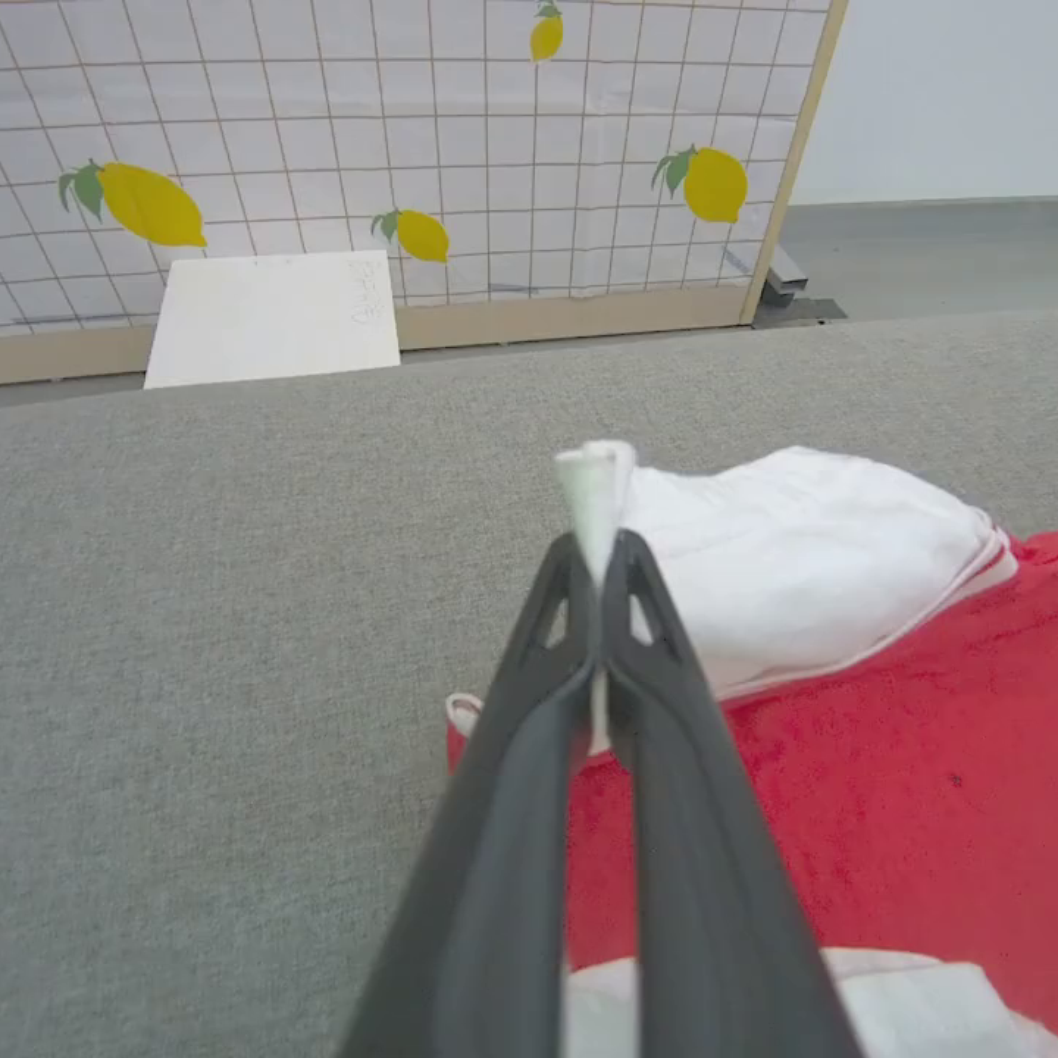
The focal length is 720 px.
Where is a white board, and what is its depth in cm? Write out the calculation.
Location: (274, 316)
Opposite edges: (156, 325), (393, 306)
Size in pixels = √((393 − 156)² + (325 − 306)²) = 238 px
Actual size ≈ 20.4 cm
Depth = focal length × actual size ÷ size in pixels = 720 × 20.4 ÷ 238 = 61.7 cm
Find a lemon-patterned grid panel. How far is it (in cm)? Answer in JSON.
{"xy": [221, 134], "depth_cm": 60.1}
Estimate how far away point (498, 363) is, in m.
0.328
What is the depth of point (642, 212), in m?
0.743
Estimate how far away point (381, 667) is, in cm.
22.3
